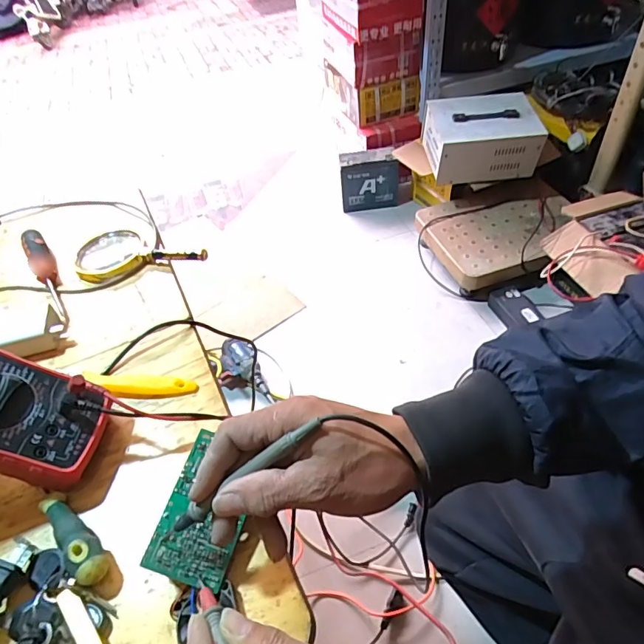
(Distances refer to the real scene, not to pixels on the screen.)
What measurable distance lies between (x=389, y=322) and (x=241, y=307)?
395 millimetres

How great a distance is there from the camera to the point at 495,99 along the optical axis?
1.261 m

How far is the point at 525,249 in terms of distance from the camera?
3.912ft

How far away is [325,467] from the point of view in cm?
27.7

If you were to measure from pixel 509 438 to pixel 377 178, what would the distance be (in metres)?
1.259

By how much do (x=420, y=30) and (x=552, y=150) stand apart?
0.485 m

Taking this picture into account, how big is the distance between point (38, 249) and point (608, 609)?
694mm

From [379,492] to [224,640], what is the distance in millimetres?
116

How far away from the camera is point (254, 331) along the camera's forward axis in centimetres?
123.6

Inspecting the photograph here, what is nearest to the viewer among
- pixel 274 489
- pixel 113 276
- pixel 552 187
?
pixel 274 489

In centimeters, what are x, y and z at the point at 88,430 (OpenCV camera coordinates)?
(-19.2, 8.9, 39.0)

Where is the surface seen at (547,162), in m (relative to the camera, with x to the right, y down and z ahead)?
(0.636, -0.449, 1.340)

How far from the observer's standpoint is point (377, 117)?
1.481m

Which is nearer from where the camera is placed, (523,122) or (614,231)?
(614,231)

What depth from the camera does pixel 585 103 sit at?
1279 millimetres

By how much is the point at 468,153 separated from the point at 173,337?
97.8cm

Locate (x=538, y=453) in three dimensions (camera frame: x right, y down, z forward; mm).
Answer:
(135, 82, 297)

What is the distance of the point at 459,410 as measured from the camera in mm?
302

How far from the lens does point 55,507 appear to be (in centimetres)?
36.6

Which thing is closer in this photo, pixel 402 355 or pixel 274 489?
pixel 274 489

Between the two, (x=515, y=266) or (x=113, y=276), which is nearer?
(x=113, y=276)

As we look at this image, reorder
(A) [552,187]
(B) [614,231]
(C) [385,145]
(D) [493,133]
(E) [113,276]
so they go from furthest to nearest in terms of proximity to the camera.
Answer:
1. (C) [385,145]
2. (A) [552,187]
3. (D) [493,133]
4. (B) [614,231]
5. (E) [113,276]

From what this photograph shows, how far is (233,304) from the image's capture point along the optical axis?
4.204ft
